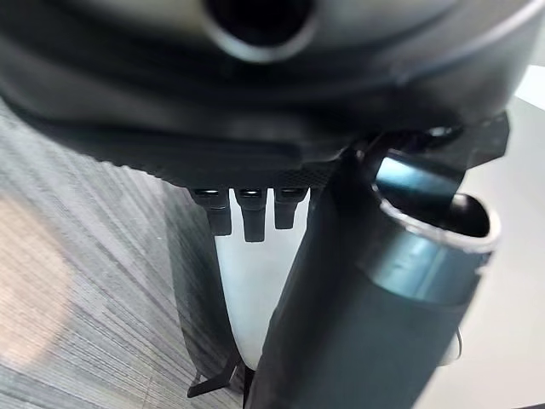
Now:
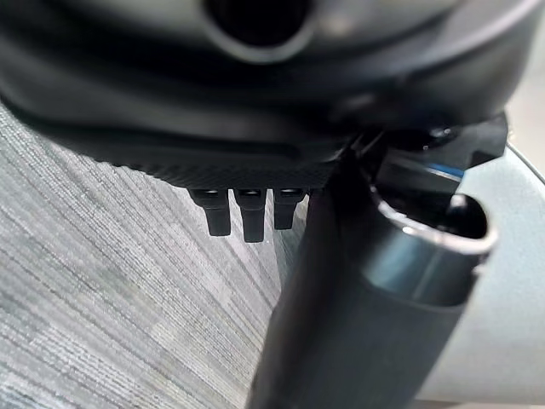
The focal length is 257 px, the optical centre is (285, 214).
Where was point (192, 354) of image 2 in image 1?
[57, 371]
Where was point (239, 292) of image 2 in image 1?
[116, 300]
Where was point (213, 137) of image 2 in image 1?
on the gripper
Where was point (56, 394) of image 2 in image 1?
out of view
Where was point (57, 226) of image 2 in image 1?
out of view
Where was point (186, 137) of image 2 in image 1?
on the gripper
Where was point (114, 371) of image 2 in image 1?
out of view
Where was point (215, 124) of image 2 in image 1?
on the gripper
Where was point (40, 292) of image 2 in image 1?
out of view
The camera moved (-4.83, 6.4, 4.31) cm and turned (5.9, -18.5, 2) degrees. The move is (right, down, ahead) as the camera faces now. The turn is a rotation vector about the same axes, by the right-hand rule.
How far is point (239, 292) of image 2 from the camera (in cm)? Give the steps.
Match in image 1: (116, 300)
Lens distortion: small
With the camera's turn undone = (116, 300) rotated by (-5.9, 18.5, -2) degrees = (216, 320)
Parallax in y = 320 - 292 = 28 px
Pixels from centre = 320 - 214 = 106 px
Depth = (focal length * move down - pixels from centre * move ahead) / parallax = (257 * 6.4 - 106 * 4.31) / 28 = (1644.8 - 456.86) / 28 = 1187.94 / 28 = 42.4 cm
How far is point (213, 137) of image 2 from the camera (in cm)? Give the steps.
Match in image 1: it moves with the camera, so can't triangulate
Depth ~ 5.7 cm
